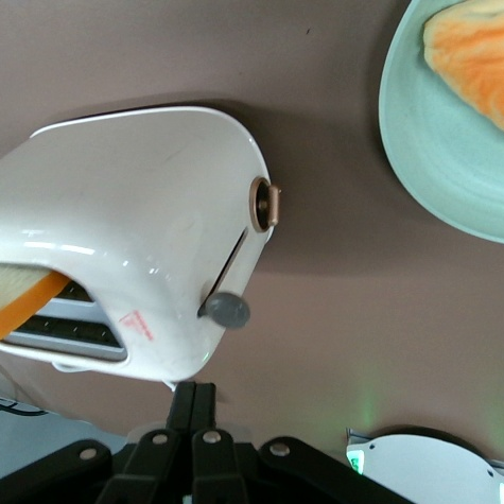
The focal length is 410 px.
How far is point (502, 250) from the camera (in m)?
0.298
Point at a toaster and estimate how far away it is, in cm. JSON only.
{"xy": [151, 206], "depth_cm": 21.1}
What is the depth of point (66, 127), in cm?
33.0
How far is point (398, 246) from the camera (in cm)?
32.7
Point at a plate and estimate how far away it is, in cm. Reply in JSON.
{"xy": [459, 167], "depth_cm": 26.4}
